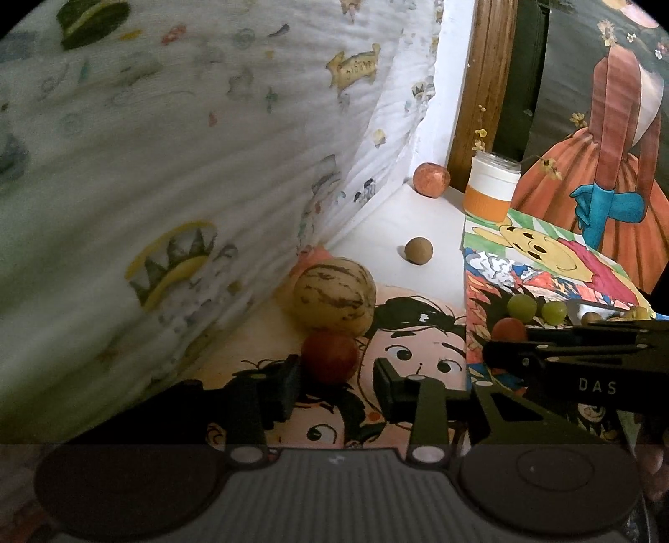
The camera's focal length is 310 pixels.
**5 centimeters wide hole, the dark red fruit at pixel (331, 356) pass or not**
yes

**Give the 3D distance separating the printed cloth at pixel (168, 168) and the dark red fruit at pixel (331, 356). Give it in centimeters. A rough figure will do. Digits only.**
11

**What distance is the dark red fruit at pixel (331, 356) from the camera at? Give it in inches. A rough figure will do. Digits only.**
6

